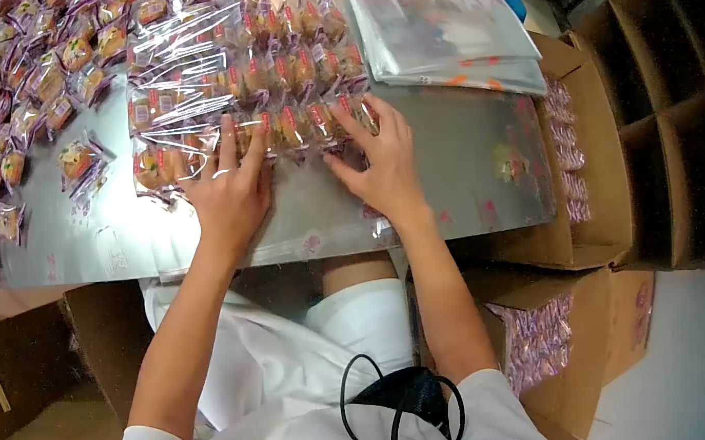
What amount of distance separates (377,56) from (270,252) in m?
0.347

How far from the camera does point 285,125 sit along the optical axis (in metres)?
0.383

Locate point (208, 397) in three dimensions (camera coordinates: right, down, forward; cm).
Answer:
(-23.2, 30.1, 43.1)

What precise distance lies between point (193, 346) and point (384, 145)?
1.030ft

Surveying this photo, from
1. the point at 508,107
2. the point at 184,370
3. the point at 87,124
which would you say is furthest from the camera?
the point at 508,107

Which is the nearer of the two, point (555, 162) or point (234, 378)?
point (234, 378)

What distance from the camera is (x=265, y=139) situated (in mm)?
364

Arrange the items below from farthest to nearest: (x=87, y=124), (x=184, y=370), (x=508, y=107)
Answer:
(x=508, y=107) → (x=87, y=124) → (x=184, y=370)

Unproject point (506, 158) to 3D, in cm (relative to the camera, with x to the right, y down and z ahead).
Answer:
(28.5, -11.2, 52.2)

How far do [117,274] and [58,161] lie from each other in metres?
0.208

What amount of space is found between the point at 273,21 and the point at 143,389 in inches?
20.05

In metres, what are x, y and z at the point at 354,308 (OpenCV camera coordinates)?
(0.006, 0.147, 0.514)

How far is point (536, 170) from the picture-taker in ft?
1.752

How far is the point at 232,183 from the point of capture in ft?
1.107

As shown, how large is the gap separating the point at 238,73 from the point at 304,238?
24.5 cm

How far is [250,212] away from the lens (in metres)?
0.359

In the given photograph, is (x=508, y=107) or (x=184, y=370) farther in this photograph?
(x=508, y=107)

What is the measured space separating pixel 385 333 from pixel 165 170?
40.7 cm

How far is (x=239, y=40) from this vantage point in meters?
0.368

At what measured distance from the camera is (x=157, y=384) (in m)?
0.252

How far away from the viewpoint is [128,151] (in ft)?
1.233

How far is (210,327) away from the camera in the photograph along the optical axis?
318mm

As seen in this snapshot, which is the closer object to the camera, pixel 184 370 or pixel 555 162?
pixel 184 370
